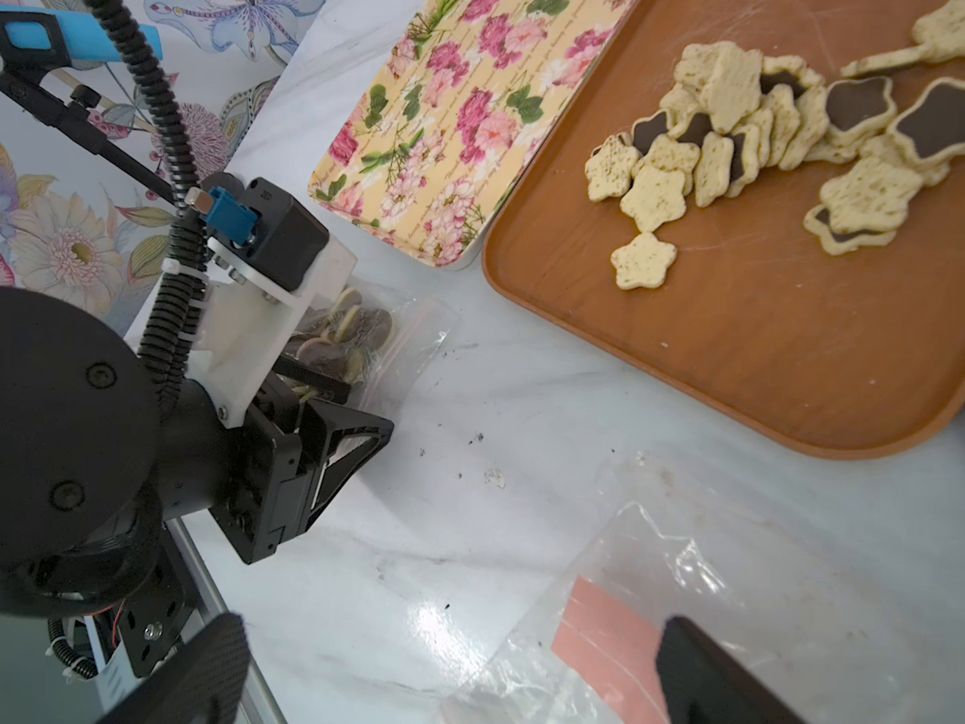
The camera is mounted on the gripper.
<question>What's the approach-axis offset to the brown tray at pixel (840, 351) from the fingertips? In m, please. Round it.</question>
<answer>~0.11 metres</answer>
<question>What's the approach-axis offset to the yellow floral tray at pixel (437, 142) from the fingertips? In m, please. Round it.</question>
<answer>~0.34 metres</answer>
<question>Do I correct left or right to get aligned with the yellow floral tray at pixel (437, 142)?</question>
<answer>left</answer>
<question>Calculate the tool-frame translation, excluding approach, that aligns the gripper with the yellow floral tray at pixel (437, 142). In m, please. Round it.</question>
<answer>0.01 metres to the left, then 0.09 metres up</answer>
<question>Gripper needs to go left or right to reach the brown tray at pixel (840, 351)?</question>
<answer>right</answer>
